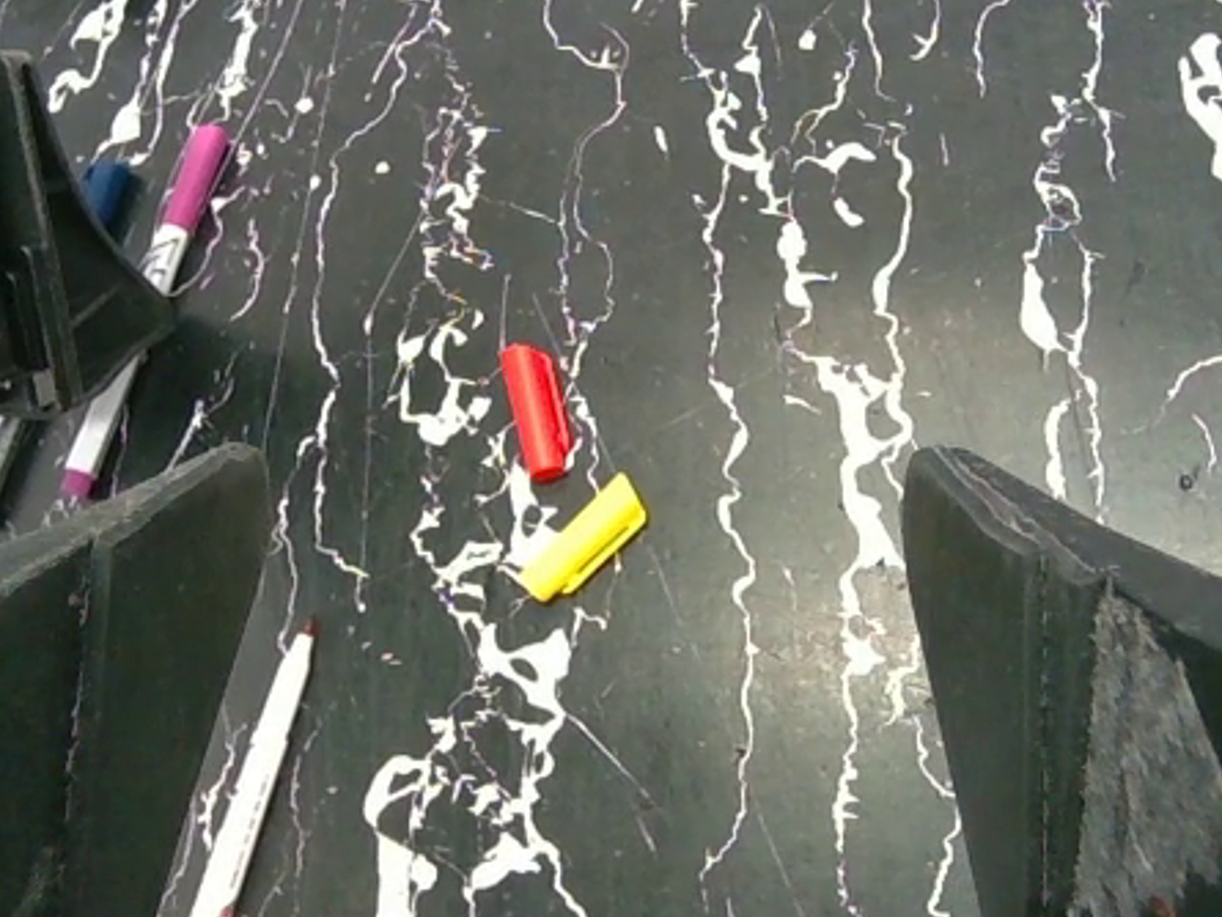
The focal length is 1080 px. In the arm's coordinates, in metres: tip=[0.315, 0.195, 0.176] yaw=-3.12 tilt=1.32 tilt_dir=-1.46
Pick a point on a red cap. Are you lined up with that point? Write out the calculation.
Red cap: pixel (536, 410)
Spot straight below the gripper: (770, 643)
Offset right in the picture ≈ -0.065 m
Offset up in the picture ≈ 0.068 m
Picture right, in the arm's axes = (cos(yaw), sin(yaw)) = (cos(-3.12), sin(-3.12)) = (-1.000, -0.022)
Picture up, in the arm's axes = (-sin(yaw), cos(yaw)) = (0.022, -1.000)
Move = offset right × picture right + offset up × picture up = -0.065 × (-1.000, -0.022) + 0.068 × (0.022, -1.000) = (0.066, -0.067) m
New position = tip + move = (0.315, 0.195) + (0.066, -0.067) = (0.381, 0.128) m
Length of the move = √(0.066² + (-0.067)²) = 0.094 m
Lined up (within 0.02 m)? 0.094 ≥ 0.02, so no
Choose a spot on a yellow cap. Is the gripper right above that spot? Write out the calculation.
Yellow cap: pixel (583, 536)
Spot straight below the gripper: (770, 643)
Offset right in the picture ≈ -0.049 m
Offset up in the picture ≈ 0.029 m
Picture right, in the arm's axes = (cos(yaw), sin(yaw)) = (cos(-3.12), sin(-3.12)) = (-1.000, -0.022)
Picture up, in the arm's axes = (-sin(yaw), cos(yaw)) = (0.022, -1.000)
Move = offset right × picture right + offset up × picture up = -0.049 × (-1.000, -0.022) + 0.029 × (0.022, -1.000) = (0.050, -0.028) m
New position = tip + move = (0.315, 0.195) + (0.050, -0.028) = (0.365, 0.167) m
Length of the move = √(0.050² + (-0.028)²) = 0.057 m
Lined up (within 0.02 m)? 0.057 ≥ 0.02, so no
